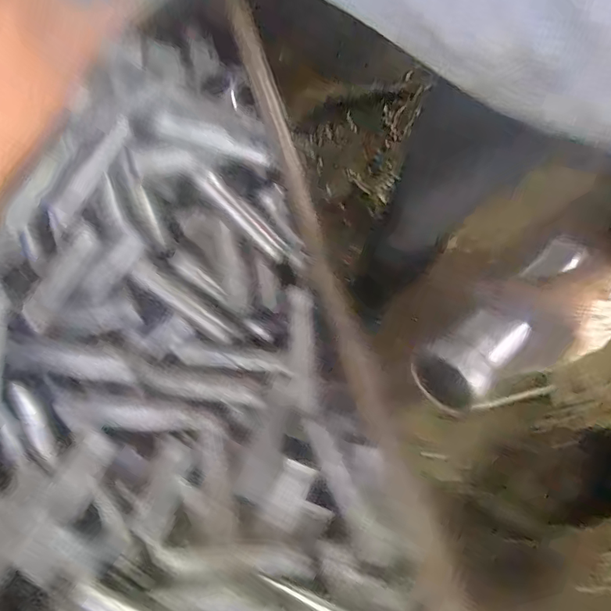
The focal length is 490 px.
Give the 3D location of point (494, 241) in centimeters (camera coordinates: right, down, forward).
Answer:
(44.8, -15.0, 116.8)

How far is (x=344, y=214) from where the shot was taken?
131.7 cm

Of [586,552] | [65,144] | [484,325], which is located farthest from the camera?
[65,144]

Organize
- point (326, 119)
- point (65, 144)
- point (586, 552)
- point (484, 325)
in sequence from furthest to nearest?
point (326, 119), point (65, 144), point (586, 552), point (484, 325)

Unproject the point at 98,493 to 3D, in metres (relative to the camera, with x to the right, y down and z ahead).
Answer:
(-0.280, 0.255, 0.670)

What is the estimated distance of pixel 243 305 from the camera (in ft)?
2.642

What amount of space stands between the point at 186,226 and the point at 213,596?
0.550 metres

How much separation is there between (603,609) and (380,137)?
111.9 centimetres

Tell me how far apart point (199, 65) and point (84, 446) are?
61.5cm

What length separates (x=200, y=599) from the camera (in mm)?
673

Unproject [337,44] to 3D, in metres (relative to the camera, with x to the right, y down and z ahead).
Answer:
(0.079, -0.655, 1.239)

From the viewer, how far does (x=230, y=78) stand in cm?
79.0

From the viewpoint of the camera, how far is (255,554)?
711mm

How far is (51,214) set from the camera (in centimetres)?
76.1

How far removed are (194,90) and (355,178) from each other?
0.610m

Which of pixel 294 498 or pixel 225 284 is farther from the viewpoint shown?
pixel 225 284

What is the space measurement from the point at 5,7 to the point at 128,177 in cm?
44.3

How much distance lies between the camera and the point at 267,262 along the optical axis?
0.815 m

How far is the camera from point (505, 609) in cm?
66.4

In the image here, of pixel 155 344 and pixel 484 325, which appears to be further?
pixel 155 344

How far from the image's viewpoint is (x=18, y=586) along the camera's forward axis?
62.7 centimetres

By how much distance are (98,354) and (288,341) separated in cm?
29.0
